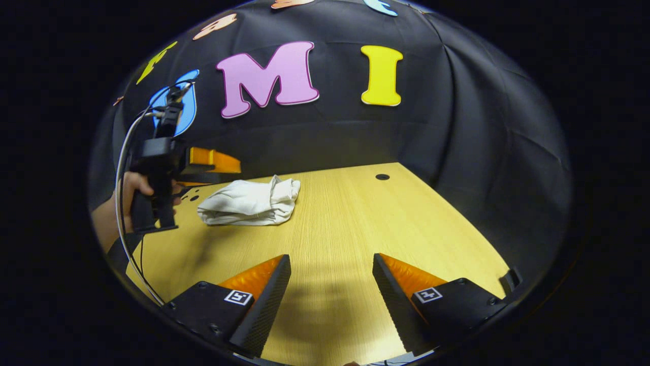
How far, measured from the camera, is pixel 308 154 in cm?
64.2

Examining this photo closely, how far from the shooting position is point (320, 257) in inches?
12.00

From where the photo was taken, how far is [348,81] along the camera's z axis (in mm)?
475

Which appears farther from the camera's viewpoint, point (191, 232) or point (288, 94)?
point (288, 94)

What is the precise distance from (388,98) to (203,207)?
0.778 meters

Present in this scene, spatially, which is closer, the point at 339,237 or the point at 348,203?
the point at 339,237

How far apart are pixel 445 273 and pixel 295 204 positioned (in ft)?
1.497

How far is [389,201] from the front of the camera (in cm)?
45.6

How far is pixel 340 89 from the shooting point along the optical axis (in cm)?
49.3

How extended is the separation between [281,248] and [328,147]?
46.3 centimetres

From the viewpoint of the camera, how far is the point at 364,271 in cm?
26.2

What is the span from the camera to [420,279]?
8.3cm

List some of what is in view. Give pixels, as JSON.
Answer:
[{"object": "cable", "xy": [122, 168]}]

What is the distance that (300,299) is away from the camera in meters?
0.214

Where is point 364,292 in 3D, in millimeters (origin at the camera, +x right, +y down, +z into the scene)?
(66, 204, 219)

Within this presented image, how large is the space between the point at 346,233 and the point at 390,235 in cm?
10.5

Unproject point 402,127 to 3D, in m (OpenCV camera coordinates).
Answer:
(0.332, -0.290, 0.604)
